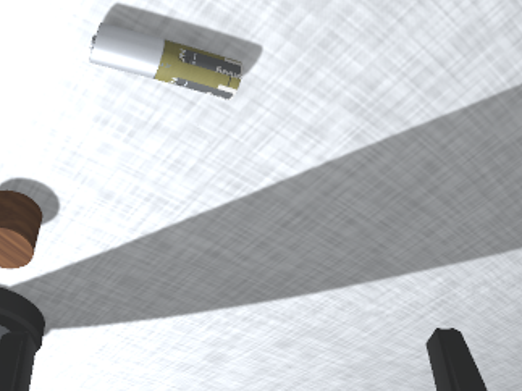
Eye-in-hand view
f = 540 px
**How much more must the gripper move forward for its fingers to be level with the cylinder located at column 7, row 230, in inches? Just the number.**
4.8

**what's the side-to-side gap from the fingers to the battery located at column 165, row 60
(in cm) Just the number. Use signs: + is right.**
-2.2

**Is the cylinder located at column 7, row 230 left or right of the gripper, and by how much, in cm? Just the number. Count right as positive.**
-11.2

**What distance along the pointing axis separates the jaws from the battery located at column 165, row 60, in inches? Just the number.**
5.3

